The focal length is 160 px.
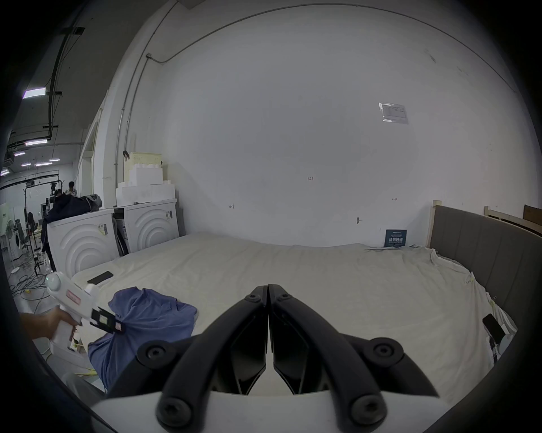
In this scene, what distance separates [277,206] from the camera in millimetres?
1188

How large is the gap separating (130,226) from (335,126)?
5.536 ft

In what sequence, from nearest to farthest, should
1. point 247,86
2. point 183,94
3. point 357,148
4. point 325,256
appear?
point 325,256 < point 357,148 < point 247,86 < point 183,94

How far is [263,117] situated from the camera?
3.617 ft

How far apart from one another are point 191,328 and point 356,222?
1100 millimetres

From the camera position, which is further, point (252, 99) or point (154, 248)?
point (252, 99)

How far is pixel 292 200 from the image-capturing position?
114.6 centimetres

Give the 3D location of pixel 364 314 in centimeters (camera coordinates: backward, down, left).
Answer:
(-39.3, 31.1, -29.8)

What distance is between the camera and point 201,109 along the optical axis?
127.1 cm

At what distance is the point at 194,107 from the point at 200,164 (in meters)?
0.671

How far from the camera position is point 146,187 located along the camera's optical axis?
3.632 feet

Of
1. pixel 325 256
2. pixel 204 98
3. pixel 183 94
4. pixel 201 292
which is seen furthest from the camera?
pixel 183 94

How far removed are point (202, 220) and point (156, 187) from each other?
548mm

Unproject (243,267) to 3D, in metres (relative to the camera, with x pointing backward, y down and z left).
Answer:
(-0.774, 0.255, 0.142)

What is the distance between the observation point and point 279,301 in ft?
0.266

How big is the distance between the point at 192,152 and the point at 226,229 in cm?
83.5

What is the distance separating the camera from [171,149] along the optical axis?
1.494 m

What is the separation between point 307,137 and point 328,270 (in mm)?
882

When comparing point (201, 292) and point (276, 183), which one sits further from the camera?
point (276, 183)

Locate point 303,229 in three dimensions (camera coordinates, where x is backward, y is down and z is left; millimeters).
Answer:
(-1150, 92, -235)

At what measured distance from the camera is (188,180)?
145.1 centimetres

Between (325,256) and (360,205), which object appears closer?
(325,256)

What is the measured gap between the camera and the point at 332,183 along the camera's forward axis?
103.4 cm
